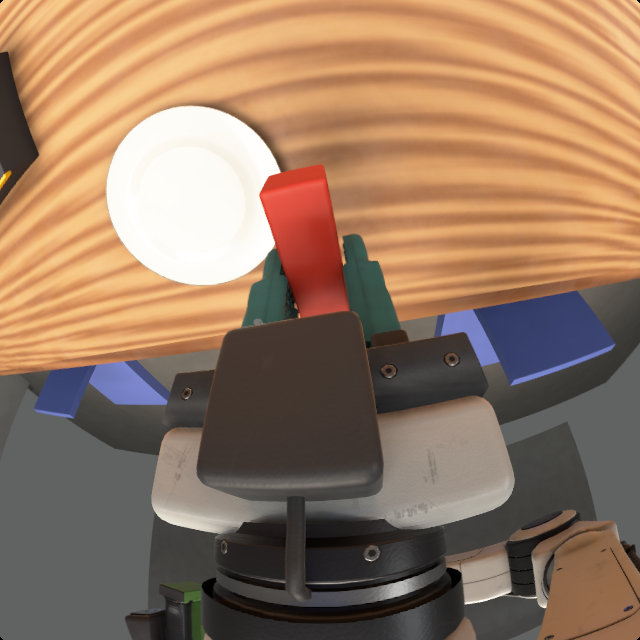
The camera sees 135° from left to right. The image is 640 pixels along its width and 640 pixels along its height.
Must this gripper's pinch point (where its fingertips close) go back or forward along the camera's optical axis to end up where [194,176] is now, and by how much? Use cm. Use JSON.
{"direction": "forward", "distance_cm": 3.8}

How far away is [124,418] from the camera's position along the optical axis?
2.76m

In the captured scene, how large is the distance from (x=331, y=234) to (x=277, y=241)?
2.4 centimetres

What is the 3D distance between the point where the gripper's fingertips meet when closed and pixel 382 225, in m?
0.12

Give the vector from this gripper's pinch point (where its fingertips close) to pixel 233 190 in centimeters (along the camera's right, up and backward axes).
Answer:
(-7.3, 7.7, -5.1)

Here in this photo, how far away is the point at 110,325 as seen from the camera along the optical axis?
0.32 m

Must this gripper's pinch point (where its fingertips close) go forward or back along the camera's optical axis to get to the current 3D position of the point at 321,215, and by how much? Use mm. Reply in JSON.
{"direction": "back", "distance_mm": 49}

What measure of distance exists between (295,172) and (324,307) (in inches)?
2.75

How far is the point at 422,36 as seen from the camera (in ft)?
0.37

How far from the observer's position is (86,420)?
3.07 m

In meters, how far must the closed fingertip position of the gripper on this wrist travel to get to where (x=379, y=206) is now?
0.11

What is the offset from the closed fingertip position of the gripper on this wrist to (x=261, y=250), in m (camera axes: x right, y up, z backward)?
(-0.053, 0.031, -0.089)

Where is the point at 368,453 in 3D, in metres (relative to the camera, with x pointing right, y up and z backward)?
(0.007, -0.019, -0.036)

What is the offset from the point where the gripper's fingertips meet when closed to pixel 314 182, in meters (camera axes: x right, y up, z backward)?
(-0.001, 0.019, 0.059)

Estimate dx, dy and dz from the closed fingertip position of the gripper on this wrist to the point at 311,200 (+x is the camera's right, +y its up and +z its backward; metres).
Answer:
(-0.002, 0.014, 0.054)

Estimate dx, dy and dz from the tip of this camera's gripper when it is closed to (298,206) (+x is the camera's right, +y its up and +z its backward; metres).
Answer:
(-0.007, 0.012, 0.052)

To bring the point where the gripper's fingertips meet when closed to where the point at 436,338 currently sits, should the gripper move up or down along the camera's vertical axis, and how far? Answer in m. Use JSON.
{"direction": "down", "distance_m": 0.039}

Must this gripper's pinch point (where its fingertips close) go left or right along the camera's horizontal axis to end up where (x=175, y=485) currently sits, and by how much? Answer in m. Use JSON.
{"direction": "left", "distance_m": 0.036}

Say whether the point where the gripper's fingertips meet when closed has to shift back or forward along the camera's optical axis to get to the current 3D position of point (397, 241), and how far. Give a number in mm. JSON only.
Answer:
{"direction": "forward", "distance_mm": 99}

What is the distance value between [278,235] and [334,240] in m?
0.02
